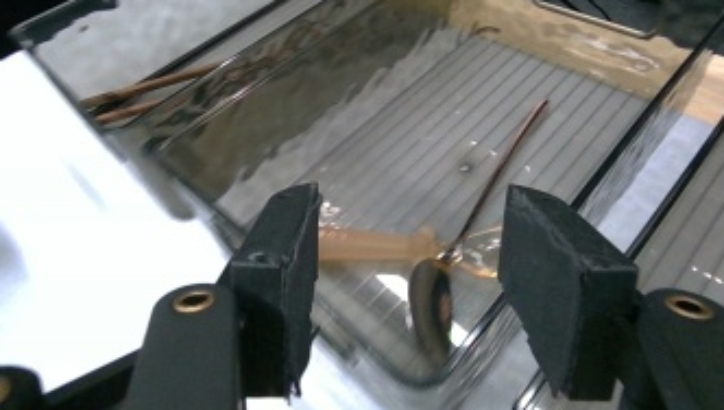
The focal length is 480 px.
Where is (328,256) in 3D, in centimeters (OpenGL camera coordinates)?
(-1.7, -2.5, -23.9)

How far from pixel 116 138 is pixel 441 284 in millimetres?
168

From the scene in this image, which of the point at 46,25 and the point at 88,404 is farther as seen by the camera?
the point at 46,25

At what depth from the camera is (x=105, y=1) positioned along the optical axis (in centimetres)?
32.4

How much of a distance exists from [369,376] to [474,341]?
56 mm

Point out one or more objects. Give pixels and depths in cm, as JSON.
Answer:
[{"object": "spoon", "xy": [432, 310], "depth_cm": 21.9}]

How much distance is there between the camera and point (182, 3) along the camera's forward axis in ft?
1.185

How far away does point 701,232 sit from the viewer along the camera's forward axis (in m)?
0.231

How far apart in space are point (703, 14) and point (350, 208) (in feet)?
0.724

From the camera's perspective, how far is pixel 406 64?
0.314 metres

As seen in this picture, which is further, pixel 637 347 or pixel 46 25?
pixel 46 25

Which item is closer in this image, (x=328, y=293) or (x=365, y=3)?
(x=328, y=293)

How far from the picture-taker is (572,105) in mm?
294

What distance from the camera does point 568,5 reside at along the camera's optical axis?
30.2 centimetres

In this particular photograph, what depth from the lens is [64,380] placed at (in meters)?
0.231

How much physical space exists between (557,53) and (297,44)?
0.589 feet

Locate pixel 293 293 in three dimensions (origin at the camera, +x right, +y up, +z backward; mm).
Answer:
(-11, -14, -74)

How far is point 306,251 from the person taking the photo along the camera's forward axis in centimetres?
8.3
